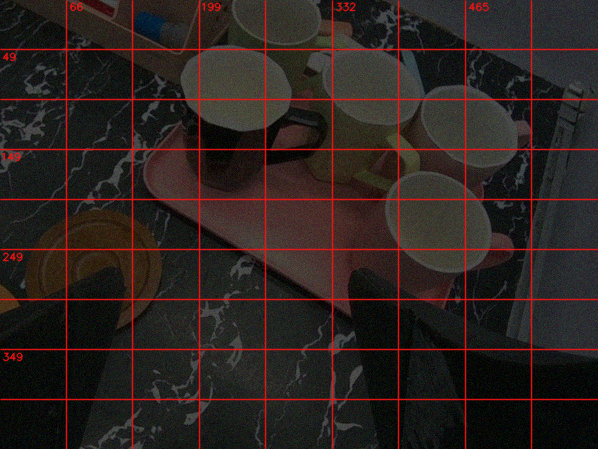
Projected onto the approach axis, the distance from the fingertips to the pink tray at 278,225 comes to 17 cm.
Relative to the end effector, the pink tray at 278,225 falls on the right.
